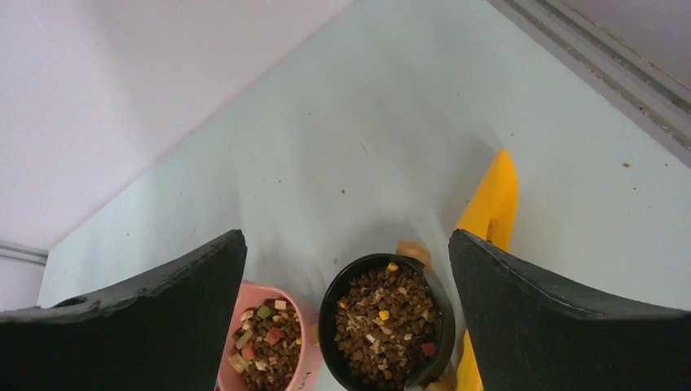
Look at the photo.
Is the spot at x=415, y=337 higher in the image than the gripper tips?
No.

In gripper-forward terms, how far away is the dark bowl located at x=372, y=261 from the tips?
91 mm more.

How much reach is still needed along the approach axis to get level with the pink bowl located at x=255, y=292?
91 mm.

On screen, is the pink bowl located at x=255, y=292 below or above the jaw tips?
The pink bowl located at x=255, y=292 appears below the jaw tips in the image.

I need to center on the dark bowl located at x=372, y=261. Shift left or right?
That's right.

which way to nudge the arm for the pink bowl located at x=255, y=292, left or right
The answer is left.

